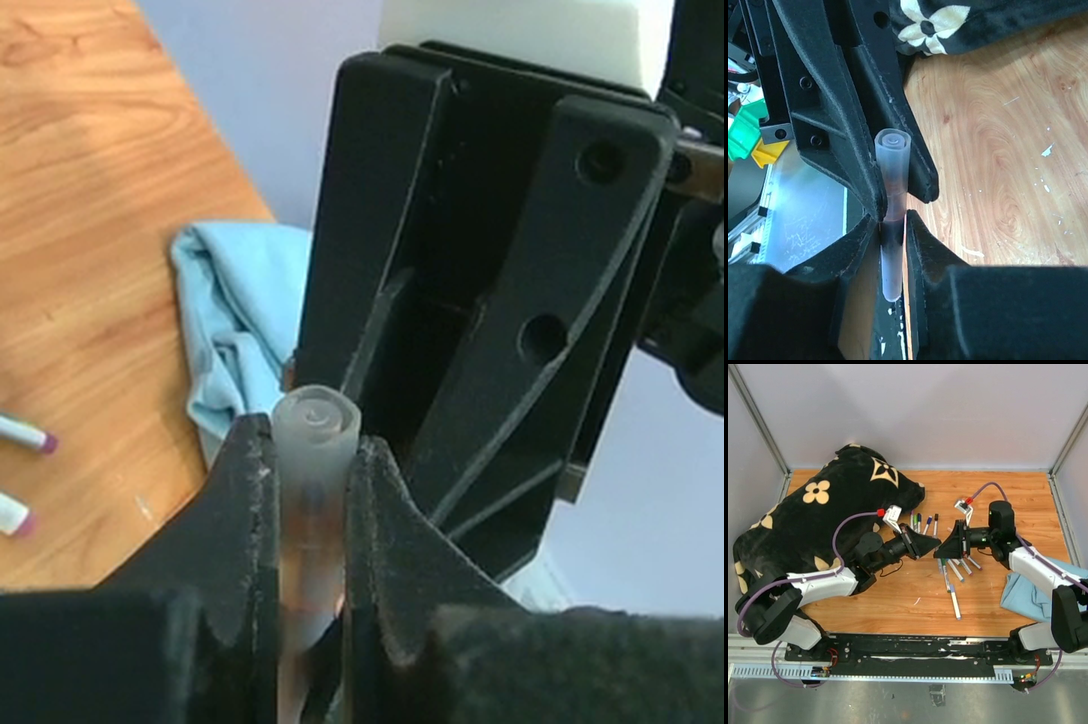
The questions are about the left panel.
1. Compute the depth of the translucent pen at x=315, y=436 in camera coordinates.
~12.7 cm.
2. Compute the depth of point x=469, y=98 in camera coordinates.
~17.2 cm.
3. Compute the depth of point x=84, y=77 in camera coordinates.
~54.1 cm.
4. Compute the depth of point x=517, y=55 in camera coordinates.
~17.5 cm.
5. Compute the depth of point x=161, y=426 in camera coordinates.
~45.9 cm.
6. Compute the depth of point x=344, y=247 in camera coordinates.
~17.3 cm.
